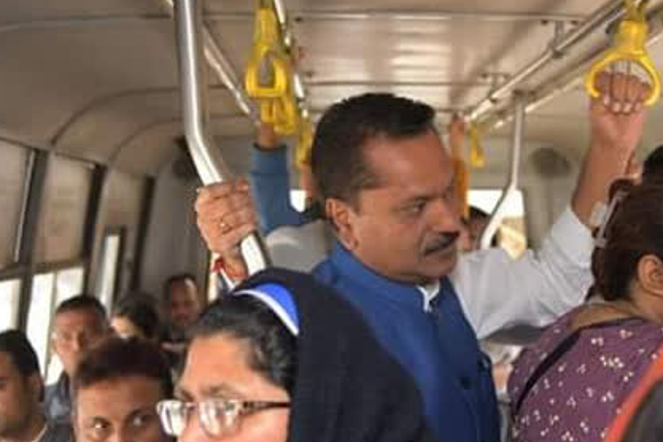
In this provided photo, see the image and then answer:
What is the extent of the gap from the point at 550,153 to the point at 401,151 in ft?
21.7

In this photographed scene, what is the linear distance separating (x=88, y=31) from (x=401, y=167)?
232 cm

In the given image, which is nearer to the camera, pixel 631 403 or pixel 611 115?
pixel 631 403

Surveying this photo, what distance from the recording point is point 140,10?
13.2 feet

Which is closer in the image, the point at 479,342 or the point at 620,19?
the point at 479,342

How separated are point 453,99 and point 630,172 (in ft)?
10.7

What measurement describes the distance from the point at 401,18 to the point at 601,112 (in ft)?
4.95

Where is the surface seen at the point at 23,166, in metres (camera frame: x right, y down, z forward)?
(-1.46, -0.26, 6.05)

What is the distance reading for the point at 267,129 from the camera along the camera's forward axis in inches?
122

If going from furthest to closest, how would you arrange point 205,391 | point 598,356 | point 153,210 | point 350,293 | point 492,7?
point 153,210 > point 492,7 > point 350,293 > point 598,356 > point 205,391

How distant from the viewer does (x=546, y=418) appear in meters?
1.94

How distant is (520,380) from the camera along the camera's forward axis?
207cm

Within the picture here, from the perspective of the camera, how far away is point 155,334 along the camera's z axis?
6.29 meters

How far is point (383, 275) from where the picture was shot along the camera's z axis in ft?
7.46

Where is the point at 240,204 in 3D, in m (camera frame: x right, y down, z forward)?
(-0.17, -0.03, 2.34)

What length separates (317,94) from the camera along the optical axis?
6.18 metres

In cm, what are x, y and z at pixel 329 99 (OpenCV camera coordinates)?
(-1, -61, 634)

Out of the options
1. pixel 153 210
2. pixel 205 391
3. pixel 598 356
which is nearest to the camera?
pixel 205 391

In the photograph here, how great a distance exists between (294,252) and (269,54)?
1.73 feet

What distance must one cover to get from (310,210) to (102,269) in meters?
5.30

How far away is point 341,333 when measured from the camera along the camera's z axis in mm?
1489

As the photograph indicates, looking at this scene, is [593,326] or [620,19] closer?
[593,326]

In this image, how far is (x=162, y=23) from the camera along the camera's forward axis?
4.28 meters
